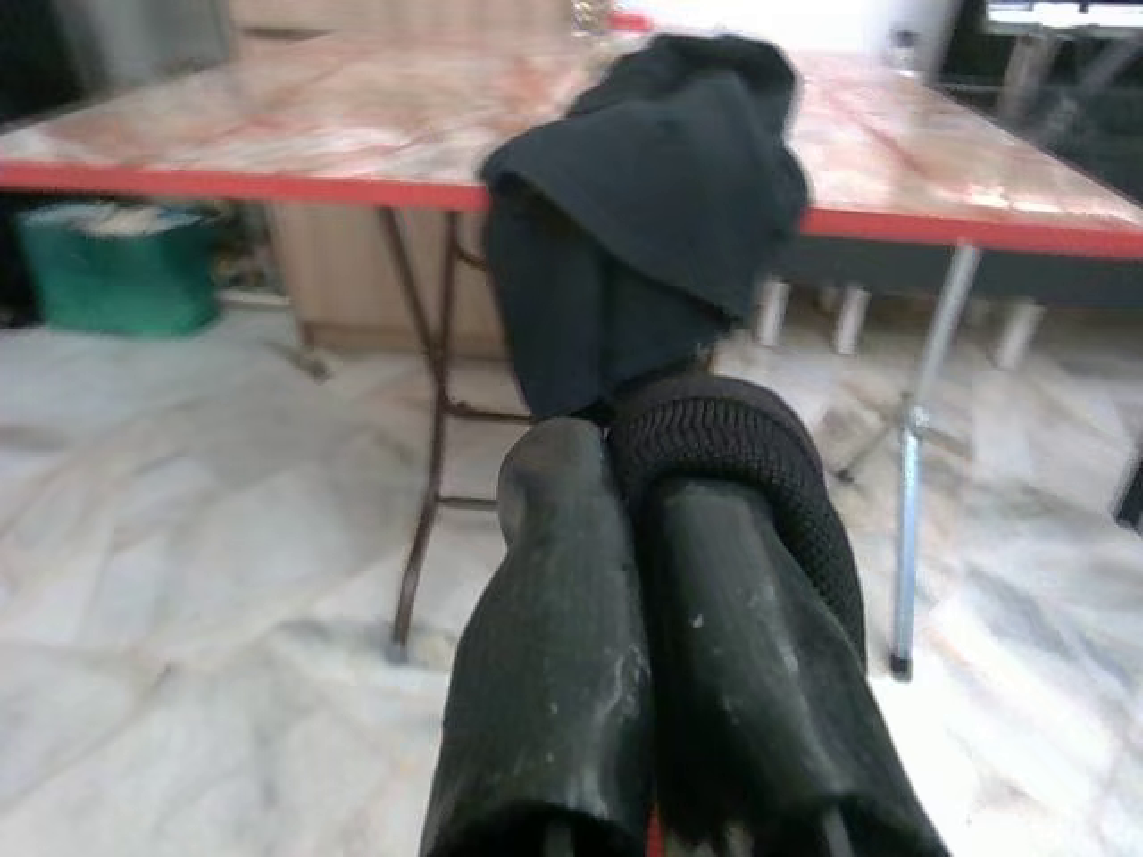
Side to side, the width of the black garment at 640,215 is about 22.9 centimeters.
